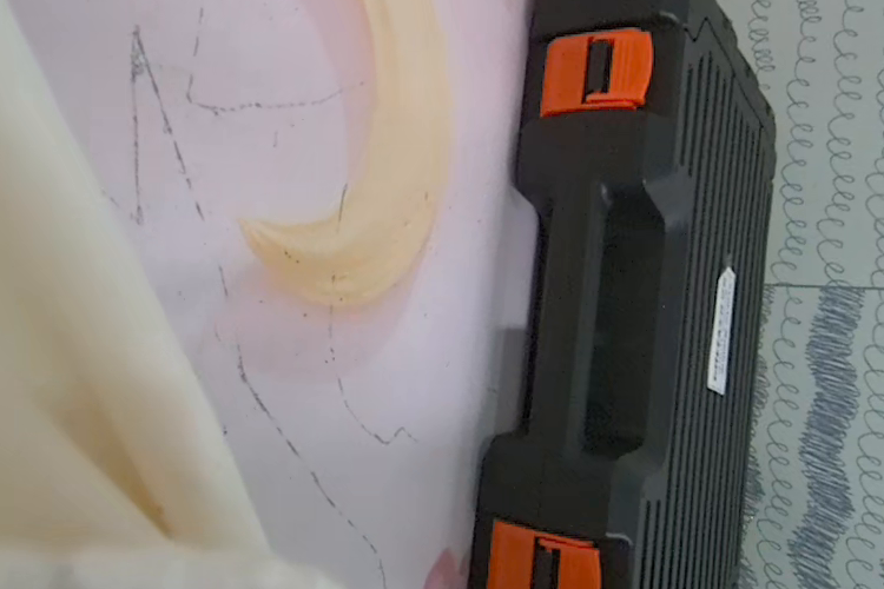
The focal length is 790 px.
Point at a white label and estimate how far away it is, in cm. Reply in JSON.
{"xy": [726, 282], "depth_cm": 47.3}
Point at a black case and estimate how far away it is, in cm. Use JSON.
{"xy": [617, 468], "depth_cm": 35.4}
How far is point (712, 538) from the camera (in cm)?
47.9
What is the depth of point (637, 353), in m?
0.40
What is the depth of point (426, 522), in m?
0.36
